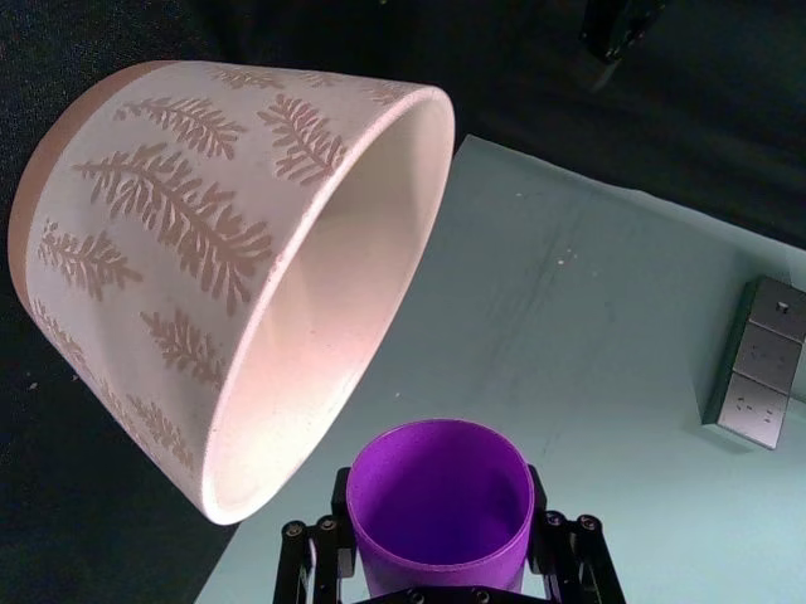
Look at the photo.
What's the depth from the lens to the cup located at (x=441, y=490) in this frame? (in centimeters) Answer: 15.9 cm
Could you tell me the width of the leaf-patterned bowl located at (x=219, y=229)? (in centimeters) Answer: 8.7 cm
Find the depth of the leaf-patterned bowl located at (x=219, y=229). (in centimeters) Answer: 8.7 cm
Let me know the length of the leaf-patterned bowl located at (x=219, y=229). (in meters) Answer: 0.123 m
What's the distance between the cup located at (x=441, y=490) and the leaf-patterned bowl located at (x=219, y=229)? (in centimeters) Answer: 11.2 cm
